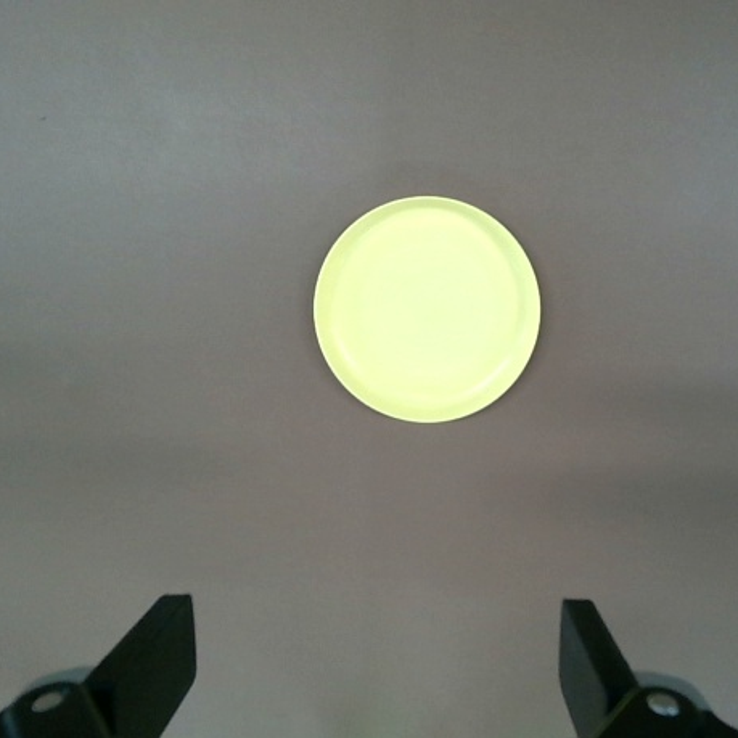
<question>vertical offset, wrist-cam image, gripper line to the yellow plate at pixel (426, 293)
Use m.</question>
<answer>up by 0.097 meters</answer>
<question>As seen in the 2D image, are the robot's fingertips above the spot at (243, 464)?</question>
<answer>no</answer>
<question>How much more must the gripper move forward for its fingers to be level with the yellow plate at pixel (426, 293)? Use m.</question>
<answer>0.371 meters</answer>
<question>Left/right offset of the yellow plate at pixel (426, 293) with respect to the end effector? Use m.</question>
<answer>right by 0.016 meters</answer>
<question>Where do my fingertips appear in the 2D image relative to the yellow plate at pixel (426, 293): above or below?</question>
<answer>below</answer>
